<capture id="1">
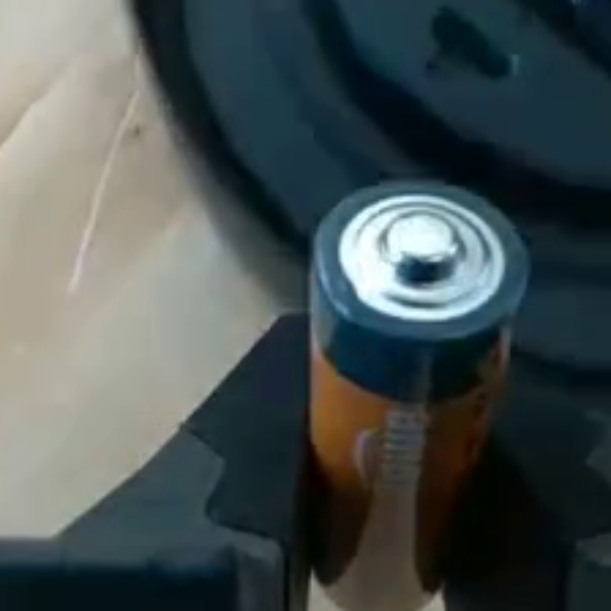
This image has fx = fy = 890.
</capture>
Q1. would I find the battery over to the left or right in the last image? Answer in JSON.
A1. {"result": "right"}

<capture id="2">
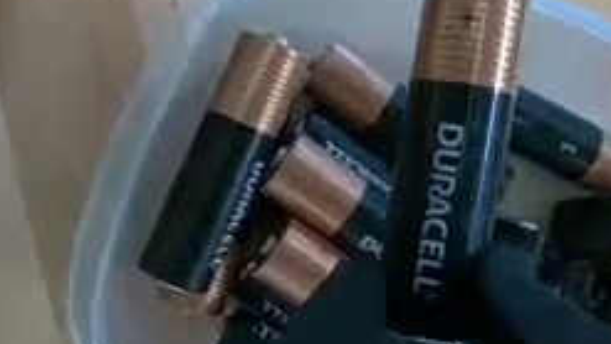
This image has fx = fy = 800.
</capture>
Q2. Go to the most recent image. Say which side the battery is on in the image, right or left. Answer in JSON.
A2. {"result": "left"}

